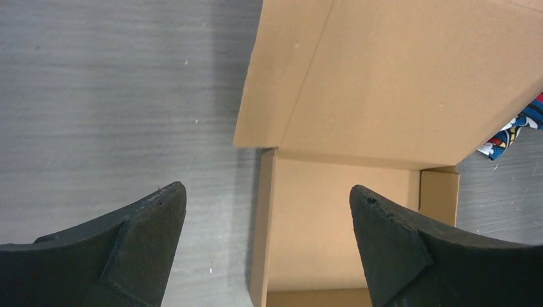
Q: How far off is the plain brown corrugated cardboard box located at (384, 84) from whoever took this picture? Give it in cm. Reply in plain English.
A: The camera is 25.9 cm from the plain brown corrugated cardboard box located at (384, 84).
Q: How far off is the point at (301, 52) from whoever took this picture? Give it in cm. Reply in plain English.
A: 22.0 cm, roughly.
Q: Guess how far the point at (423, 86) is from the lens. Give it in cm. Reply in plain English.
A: About 26.7 cm.
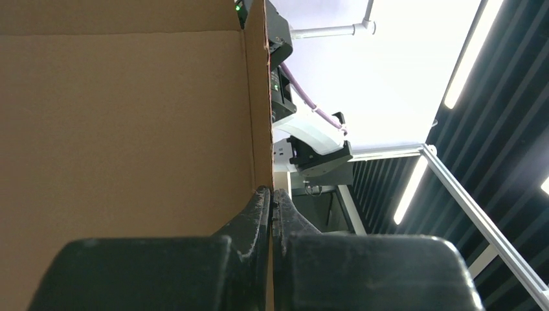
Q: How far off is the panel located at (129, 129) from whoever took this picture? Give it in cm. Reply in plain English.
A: The camera is 19.5 cm from the panel located at (129, 129).
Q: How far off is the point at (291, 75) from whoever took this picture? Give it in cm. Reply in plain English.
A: 38.2 cm, roughly.
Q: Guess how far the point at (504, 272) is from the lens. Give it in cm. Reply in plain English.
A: About 202.2 cm.
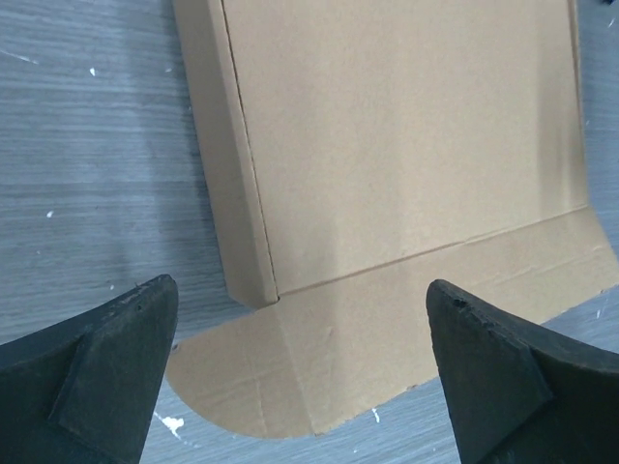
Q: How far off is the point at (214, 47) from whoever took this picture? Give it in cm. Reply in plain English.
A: The camera is 17.6 cm from the point at (214, 47).
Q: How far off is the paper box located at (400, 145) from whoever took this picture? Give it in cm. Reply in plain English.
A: 22.0 cm, roughly.
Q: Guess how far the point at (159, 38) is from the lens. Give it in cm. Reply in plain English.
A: About 22.0 cm.
